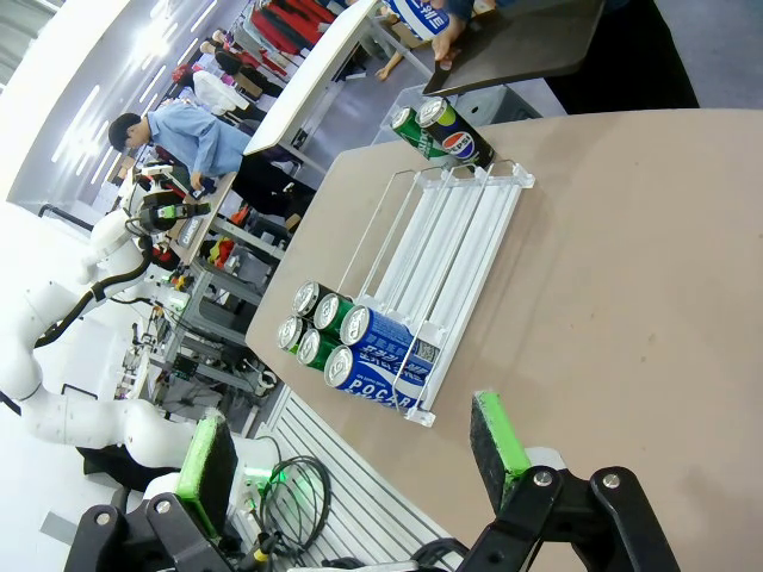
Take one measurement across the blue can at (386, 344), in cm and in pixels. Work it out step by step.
True size ≈ 5.1 cm
Endpoints: (380, 358), (398, 322)
Apparent size = √((398 − 380)² + (358 − 322)²) = 40 px
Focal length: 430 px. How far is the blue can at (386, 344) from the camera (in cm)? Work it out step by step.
Depth = focal length × true size / apparent size = 430 × 5.1 / 40 = 54.8 cm
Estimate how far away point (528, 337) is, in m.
0.497
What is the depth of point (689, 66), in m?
1.349
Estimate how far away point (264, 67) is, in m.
4.563
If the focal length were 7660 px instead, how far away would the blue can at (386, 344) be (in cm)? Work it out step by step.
Depth = focal length × true size / apparent size = 7660 × 5.1 / 40 = 976.6 cm
